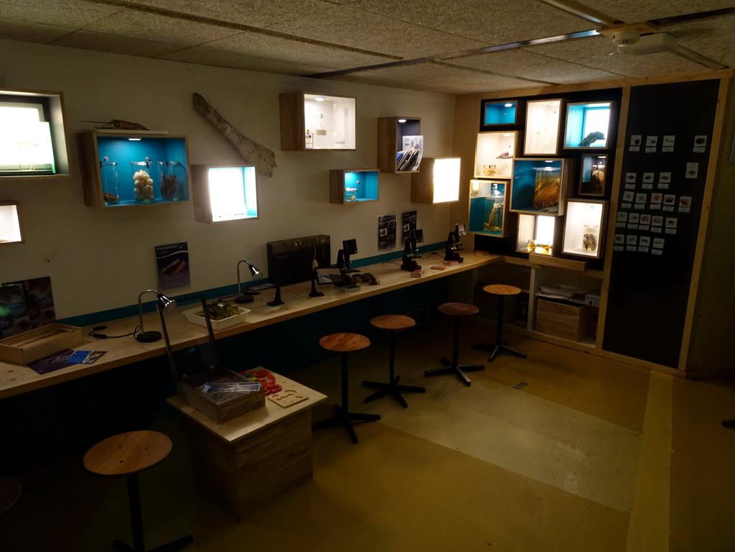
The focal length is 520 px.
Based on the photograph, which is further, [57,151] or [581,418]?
[581,418]

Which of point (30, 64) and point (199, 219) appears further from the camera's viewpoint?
point (199, 219)

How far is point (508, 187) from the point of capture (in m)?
5.81

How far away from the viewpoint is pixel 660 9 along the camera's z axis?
97.1 inches

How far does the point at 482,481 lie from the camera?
3.40 meters

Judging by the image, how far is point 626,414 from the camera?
4.30m

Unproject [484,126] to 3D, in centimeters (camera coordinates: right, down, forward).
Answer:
(135, -171, 600)

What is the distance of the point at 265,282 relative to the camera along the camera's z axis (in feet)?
15.0

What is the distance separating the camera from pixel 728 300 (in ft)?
15.9

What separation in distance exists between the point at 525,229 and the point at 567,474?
120 inches

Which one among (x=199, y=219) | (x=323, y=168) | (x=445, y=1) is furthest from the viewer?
(x=323, y=168)

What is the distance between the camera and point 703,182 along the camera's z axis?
15.1ft

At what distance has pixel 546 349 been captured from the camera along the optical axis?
5.64m

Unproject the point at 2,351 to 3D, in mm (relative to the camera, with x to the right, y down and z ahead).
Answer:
(-2083, 432, 2984)

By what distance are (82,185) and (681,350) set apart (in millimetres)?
5207

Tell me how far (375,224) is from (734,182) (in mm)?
3283

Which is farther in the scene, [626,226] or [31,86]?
[626,226]

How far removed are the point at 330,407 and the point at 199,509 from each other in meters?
1.44

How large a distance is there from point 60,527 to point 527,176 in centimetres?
508

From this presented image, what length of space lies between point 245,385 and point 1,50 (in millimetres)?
2350

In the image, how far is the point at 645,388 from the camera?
4750 millimetres

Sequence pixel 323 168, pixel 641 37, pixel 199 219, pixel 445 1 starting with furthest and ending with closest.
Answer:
1. pixel 323 168
2. pixel 199 219
3. pixel 641 37
4. pixel 445 1

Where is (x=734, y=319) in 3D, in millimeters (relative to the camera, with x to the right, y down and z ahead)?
(3453, 408, 4918)
